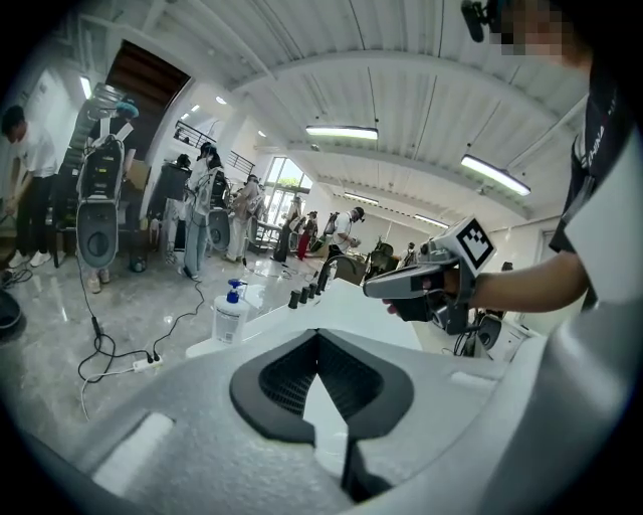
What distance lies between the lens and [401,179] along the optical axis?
3.357m

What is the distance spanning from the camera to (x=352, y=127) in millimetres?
1863

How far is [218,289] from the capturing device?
1589 mm

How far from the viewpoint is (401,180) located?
11.150ft

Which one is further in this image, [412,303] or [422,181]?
[422,181]

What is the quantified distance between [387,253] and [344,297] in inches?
71.38

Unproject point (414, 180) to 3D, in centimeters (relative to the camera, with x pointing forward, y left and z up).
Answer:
(312.5, -230.6, 180.0)

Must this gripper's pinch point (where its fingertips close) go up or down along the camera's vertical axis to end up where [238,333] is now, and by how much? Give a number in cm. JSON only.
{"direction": "down", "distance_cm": 17.5}

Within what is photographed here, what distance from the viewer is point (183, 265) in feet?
5.350

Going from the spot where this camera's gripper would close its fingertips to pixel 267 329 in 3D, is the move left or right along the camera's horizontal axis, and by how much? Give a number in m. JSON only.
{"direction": "left", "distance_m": 0.200}

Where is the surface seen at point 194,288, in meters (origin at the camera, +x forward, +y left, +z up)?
(1.386, 1.390, -0.375)

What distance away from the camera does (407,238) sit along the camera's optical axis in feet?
14.814

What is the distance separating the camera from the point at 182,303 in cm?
108.9

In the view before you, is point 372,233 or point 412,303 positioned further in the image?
point 372,233

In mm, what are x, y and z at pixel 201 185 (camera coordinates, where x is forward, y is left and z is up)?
(1401, 1362, 796)

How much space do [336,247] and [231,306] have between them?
2398mm

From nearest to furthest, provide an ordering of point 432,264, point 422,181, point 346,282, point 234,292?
point 432,264, point 234,292, point 346,282, point 422,181

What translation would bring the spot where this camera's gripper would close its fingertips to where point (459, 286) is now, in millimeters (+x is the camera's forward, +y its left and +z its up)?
(33, -161, 15)

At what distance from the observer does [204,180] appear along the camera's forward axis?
1.396 meters

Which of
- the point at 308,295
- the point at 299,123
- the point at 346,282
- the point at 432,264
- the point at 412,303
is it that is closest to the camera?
the point at 432,264

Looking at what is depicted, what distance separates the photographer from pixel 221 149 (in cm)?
201.3

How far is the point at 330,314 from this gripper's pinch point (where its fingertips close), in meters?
0.746

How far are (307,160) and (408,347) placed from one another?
15.806 ft

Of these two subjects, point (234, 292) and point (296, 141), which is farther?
point (296, 141)

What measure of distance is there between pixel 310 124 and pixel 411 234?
13.855 feet

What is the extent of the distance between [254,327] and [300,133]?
149.81 inches

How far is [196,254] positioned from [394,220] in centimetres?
517.6
